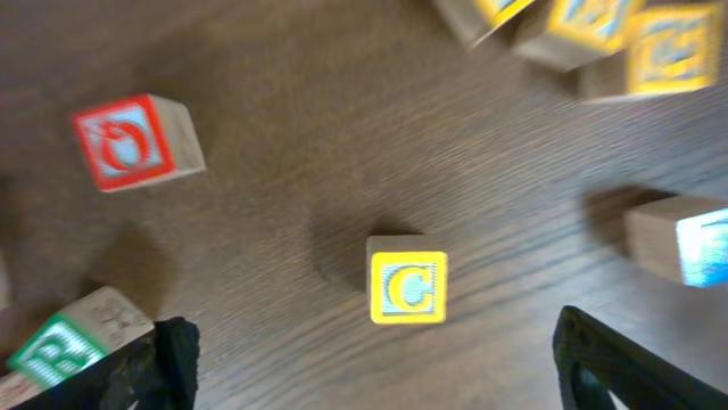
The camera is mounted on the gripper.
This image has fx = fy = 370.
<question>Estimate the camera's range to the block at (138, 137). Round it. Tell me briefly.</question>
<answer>Around 5 in.</answer>
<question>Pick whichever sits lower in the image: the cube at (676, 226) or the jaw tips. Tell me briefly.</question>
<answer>In the image, the jaw tips appear lower than the cube at (676, 226).</answer>
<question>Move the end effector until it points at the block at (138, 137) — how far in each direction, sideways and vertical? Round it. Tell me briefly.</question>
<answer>The move is 3 in to the left and 1 in up.</answer>
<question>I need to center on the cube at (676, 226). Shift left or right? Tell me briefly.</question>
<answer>Right for the cube at (676, 226).</answer>
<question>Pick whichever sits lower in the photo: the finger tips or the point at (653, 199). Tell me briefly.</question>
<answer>The finger tips are lower in the photo.</answer>
